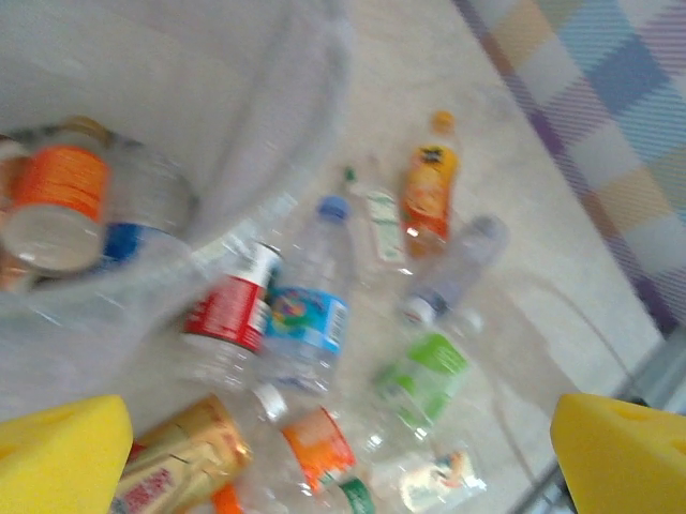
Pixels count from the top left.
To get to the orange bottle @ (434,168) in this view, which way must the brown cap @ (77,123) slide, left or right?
right
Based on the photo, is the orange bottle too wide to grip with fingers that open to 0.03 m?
yes
